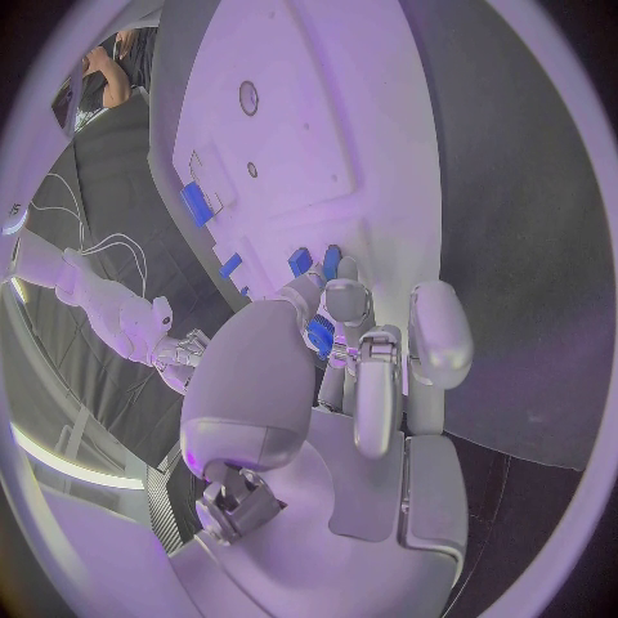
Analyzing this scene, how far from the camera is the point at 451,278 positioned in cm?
9.8

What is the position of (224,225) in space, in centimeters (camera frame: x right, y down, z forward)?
(-14.4, -11.2, 25.6)

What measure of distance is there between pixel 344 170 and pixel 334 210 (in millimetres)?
31

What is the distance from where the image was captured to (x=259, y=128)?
0.338 ft

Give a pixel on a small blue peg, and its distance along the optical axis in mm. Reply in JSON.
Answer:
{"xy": [318, 337], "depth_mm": 241}

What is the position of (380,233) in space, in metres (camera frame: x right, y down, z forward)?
(0.046, -0.042, 0.109)

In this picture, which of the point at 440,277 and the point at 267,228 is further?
the point at 267,228

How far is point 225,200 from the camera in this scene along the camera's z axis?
17.9 cm

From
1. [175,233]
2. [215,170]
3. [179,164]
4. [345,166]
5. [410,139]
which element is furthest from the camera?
[175,233]

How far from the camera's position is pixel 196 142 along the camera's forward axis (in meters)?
0.160

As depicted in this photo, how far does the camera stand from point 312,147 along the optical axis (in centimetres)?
9.2

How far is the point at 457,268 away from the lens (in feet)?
0.297

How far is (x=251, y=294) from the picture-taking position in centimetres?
33.4

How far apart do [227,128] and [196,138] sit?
0.286ft

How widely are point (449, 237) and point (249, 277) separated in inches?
11.01

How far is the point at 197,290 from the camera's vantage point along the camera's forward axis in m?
1.036

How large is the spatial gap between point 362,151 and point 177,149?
0.325 metres

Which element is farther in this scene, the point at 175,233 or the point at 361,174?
the point at 175,233
